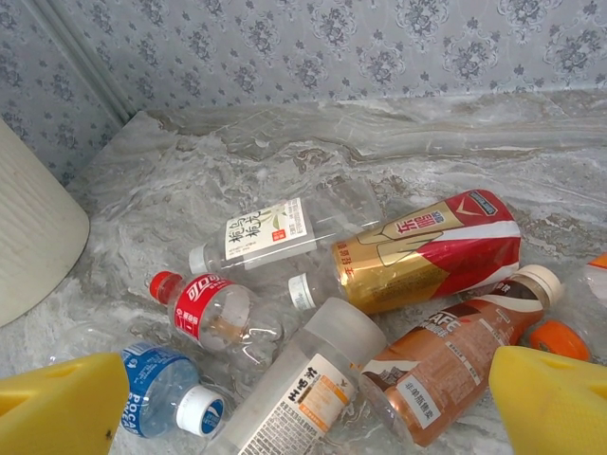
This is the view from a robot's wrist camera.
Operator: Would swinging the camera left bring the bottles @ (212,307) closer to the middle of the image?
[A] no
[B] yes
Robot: B
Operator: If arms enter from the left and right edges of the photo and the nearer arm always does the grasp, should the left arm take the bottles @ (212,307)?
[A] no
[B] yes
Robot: B
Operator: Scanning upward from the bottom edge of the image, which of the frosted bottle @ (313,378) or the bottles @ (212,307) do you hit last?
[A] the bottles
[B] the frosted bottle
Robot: A
